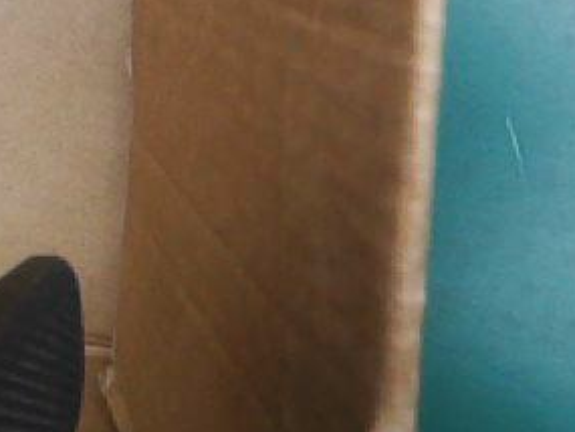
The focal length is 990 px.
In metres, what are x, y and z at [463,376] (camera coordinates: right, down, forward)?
(0.036, 0.033, 0.212)

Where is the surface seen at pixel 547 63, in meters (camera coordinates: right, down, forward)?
(0.051, -0.030, 0.192)

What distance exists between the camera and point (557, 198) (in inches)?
7.85

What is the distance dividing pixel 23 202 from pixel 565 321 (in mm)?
112

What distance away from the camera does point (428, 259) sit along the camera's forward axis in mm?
206

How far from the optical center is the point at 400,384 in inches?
3.55

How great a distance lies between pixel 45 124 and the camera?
200 mm

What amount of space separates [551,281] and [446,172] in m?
0.031

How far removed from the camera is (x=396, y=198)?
86mm

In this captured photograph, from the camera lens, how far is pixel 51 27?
19.4cm

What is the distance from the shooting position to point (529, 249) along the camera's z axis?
0.203m

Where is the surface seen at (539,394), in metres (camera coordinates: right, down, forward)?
(0.052, 0.036, 0.212)

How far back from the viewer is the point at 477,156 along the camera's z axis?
0.651ft

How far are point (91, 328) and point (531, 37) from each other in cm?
10.6

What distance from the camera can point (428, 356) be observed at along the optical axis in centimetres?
21.2

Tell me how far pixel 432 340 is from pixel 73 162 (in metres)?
0.081

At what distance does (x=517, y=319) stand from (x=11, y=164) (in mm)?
107
